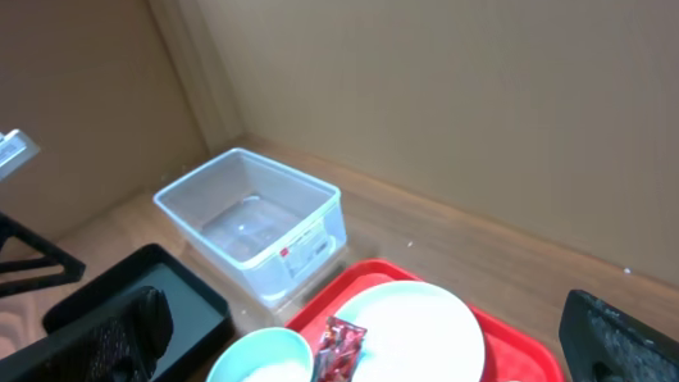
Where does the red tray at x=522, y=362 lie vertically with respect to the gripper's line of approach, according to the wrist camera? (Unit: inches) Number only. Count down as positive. 12.2
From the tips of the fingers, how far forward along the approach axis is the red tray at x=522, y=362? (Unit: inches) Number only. 9.4
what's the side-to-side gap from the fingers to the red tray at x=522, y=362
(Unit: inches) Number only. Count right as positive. 6.6
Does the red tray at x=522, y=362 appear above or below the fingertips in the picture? below
